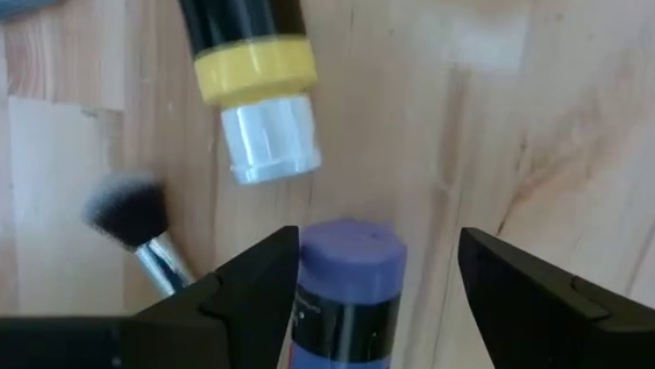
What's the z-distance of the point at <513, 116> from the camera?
It's 12.0 cm away.

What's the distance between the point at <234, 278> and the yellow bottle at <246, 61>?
About 5.4 cm apart.

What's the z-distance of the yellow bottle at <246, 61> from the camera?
It's 9.5 cm away.

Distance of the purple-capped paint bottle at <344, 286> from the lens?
It's about 9.9 cm away.

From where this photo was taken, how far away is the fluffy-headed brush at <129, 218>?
13.6 cm from the camera.

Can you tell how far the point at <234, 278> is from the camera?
I'd say 7.4 cm.

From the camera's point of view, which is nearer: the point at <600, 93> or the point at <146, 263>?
The point at <600, 93>, it seems.

